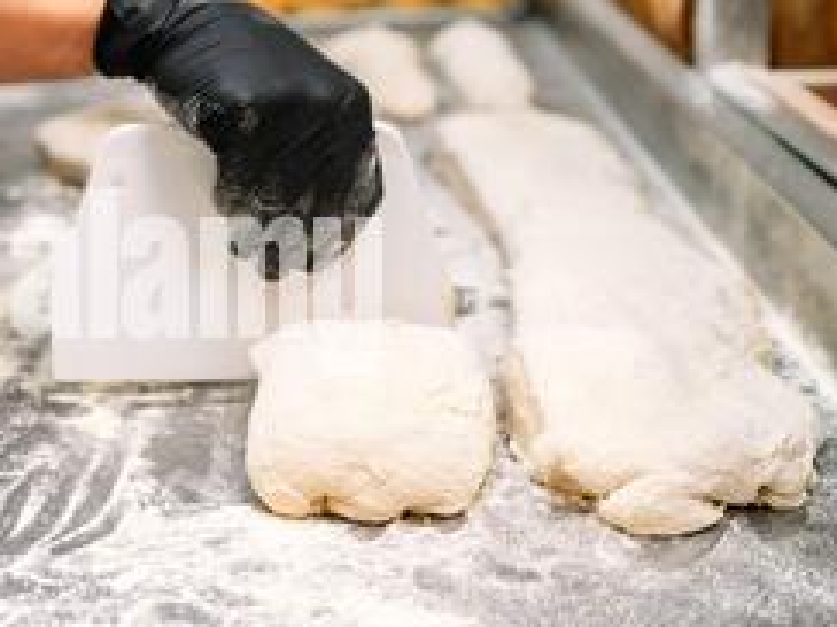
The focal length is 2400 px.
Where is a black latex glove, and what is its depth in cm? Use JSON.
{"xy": [249, 105], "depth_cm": 116.7}
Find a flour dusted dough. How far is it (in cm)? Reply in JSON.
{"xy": [625, 339], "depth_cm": 115.4}
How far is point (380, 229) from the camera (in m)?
1.23
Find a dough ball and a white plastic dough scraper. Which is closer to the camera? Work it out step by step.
Dough ball: pixel (370, 422), depth ~ 108.4 cm
White plastic dough scraper: pixel (194, 277), depth ~ 122.0 cm
Comparison: 108.4 < 122.0
Closer to the camera: dough ball
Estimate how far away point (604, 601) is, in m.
1.01
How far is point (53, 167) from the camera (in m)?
1.66
